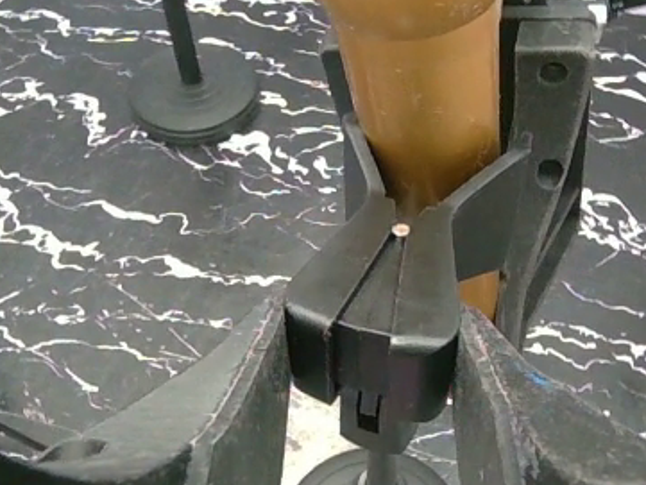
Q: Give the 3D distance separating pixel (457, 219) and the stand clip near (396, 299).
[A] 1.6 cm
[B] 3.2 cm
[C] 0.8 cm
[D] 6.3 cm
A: [B] 3.2 cm
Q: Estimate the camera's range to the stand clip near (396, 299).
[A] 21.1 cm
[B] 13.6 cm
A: [B] 13.6 cm
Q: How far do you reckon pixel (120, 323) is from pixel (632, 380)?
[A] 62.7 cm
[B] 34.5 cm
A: [B] 34.5 cm
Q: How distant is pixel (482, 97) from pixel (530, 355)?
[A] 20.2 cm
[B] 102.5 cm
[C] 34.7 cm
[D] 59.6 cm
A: [C] 34.7 cm
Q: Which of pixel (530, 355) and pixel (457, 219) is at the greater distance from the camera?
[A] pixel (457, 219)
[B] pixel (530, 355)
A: [B] pixel (530, 355)
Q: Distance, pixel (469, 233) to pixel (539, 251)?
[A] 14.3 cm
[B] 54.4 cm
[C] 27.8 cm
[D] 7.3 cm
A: [D] 7.3 cm
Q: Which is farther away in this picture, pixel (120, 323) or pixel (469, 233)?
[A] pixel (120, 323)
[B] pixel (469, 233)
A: [A] pixel (120, 323)
